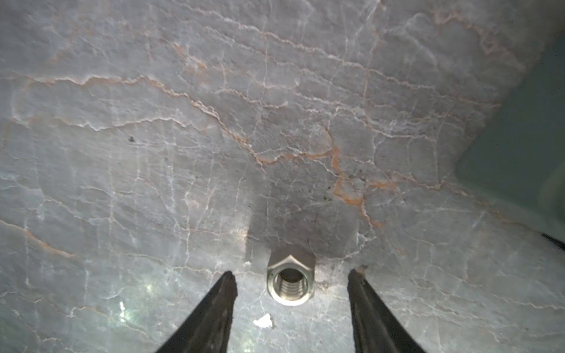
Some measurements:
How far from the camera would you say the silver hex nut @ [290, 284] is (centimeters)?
10.7 cm.

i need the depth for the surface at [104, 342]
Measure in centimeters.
13.0 cm.

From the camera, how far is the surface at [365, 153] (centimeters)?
9.6 cm.

